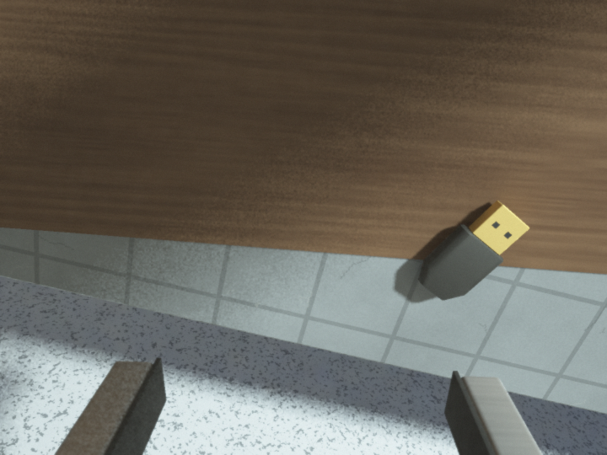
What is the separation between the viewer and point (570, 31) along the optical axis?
108 millimetres

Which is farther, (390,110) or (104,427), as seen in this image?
(390,110)

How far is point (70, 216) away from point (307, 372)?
415mm

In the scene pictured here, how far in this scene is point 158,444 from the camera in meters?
0.374

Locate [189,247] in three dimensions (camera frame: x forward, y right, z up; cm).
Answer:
(13.9, -3.8, -0.7)

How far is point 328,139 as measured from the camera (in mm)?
122

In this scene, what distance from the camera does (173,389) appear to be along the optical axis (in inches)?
16.99

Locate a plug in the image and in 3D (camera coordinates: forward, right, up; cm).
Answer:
(470, 253), at (12.7, 5.1, -0.8)

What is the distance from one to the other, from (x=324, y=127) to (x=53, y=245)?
0.100m

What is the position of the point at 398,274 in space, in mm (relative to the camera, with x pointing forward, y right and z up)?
(140, 32, -16)

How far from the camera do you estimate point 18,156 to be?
5.07 inches

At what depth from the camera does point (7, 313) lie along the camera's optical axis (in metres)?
0.472

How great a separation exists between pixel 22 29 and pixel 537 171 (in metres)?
0.152

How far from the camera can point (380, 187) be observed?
5.01 inches

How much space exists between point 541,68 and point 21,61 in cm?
14.5

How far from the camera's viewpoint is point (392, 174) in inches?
4.94
